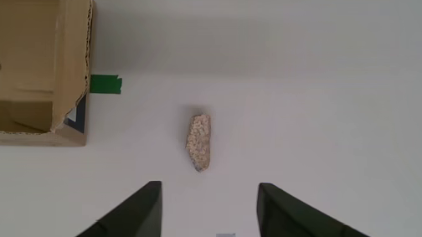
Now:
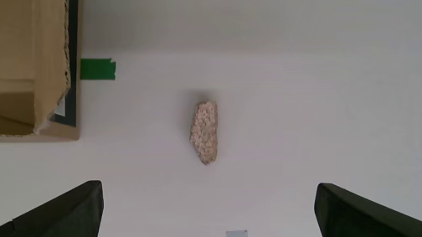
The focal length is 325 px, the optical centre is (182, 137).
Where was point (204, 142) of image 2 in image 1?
[198, 150]
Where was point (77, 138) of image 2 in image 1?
[84, 144]
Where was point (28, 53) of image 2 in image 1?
[44, 67]
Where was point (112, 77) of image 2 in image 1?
[118, 91]
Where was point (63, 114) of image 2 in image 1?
[74, 119]
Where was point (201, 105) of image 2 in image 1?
[196, 117]
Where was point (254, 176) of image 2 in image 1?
[243, 183]
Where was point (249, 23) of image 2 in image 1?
[240, 49]
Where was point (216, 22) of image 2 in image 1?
[212, 47]
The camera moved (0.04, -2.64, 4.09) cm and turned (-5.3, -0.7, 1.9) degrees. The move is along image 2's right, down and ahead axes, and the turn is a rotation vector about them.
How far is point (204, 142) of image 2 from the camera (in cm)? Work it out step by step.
In image 1: (198, 150)
Lens distortion: small
With the camera's turn undone = (198, 150) rotated by (5.3, 0.7, -1.9) degrees = (202, 119)
Parallax in y = 119 − 142 = -23 px
Pixels from centre = 119 − 137 = -18 px
Depth = (focal length × move down − pixels from centre × move ahead) / parallax = (325 × (-2.64) − (-18) × 4.09) / (-23) = (-858 − (-73.62)) / (-23) = -784.38 / (-23) = 34.1 cm
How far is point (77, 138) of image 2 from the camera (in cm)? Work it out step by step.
In image 1: (84, 144)
Lens distortion: small
With the camera's turn undone = (84, 144) rotated by (5.3, 0.7, -1.9) degrees = (88, 117)
Parallax in y = 117 − 138 = -21 px
Pixels from centre = 117 − 137 = -20 px
Depth = (focal length × move down − pixels from centre × move ahead) / parallax = (325 × (-2.64) − (-20) × 4.09) / (-21) = (-858 − (-81.8)) / (-21) = -776.2 / (-21) = 37.0 cm
